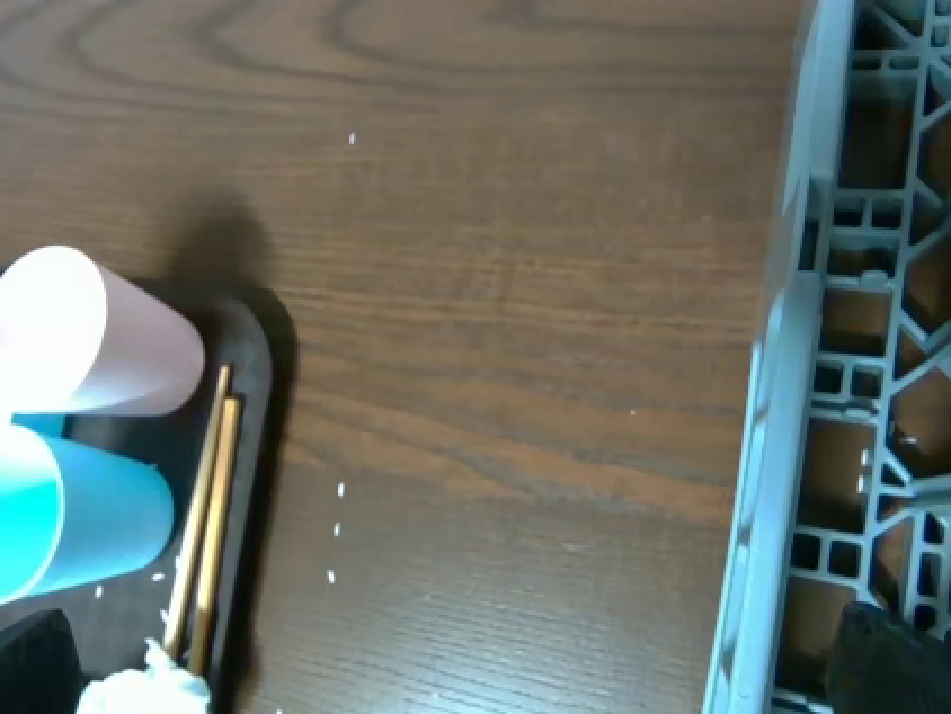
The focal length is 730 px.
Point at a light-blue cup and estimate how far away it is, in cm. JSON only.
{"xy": [23, 550], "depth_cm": 34.3}
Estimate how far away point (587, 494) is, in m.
0.319
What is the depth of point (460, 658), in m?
0.326
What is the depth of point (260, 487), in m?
0.375
